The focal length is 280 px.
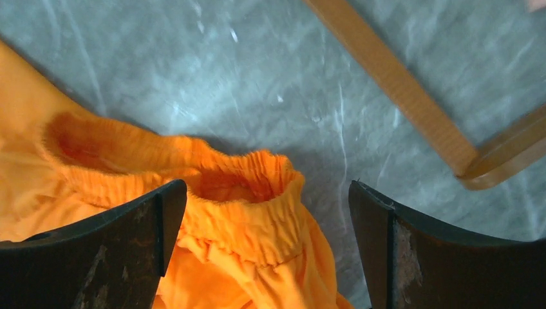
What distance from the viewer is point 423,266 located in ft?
0.236

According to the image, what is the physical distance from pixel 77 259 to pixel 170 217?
58 mm

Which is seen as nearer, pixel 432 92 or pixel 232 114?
pixel 432 92

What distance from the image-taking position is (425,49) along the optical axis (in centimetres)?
20.6

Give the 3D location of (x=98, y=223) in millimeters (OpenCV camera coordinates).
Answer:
(-57, 22, 88)

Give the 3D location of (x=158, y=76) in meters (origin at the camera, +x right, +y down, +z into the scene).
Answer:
(-0.113, -0.073, 0.263)

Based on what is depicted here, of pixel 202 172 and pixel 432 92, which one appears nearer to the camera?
pixel 432 92

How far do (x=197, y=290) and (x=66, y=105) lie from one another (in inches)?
8.70

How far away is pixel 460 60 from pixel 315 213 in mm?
167

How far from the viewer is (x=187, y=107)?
26.4 centimetres

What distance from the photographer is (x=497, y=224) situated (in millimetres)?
225

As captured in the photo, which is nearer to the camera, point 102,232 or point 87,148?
point 102,232

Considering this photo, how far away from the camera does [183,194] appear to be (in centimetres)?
14.4

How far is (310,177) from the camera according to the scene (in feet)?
0.824

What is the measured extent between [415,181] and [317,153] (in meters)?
0.084

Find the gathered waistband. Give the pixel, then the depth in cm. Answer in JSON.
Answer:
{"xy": [252, 193], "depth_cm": 24.1}

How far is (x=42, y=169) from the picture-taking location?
0.814ft

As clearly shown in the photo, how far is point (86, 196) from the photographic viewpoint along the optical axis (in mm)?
224
